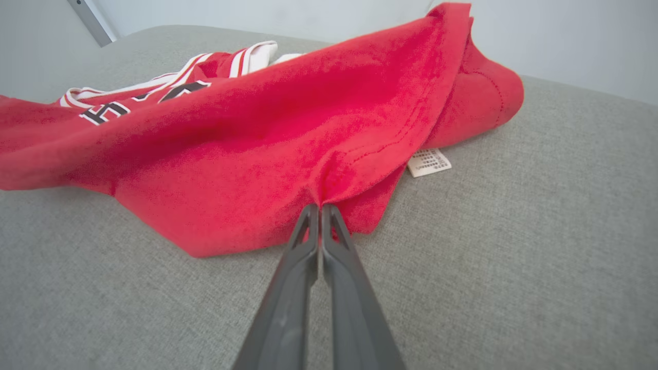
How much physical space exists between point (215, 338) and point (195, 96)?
0.118 m

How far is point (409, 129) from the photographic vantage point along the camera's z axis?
0.134 metres

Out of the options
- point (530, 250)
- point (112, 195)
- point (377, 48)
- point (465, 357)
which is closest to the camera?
point (465, 357)

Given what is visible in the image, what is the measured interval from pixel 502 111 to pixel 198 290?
0.193m

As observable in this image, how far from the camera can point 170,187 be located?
0.148m

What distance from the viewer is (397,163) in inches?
4.83

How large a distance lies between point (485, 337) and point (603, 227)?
8.8 centimetres

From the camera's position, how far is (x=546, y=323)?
0.319ft

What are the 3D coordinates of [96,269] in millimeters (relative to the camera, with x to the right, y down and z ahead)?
(-128, 48, 136)

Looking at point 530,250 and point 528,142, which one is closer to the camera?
point 530,250

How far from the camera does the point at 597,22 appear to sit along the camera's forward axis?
27.7cm

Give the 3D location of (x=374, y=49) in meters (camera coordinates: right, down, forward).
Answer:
(0.026, -0.074, 0.138)

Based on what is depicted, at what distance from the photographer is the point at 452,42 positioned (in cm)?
13.7

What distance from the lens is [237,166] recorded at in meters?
0.149

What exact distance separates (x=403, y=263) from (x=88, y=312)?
0.525ft

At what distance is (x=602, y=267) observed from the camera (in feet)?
0.353

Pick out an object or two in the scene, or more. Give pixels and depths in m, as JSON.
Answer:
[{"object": "red hem", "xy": [380, 154], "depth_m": 0.124}]
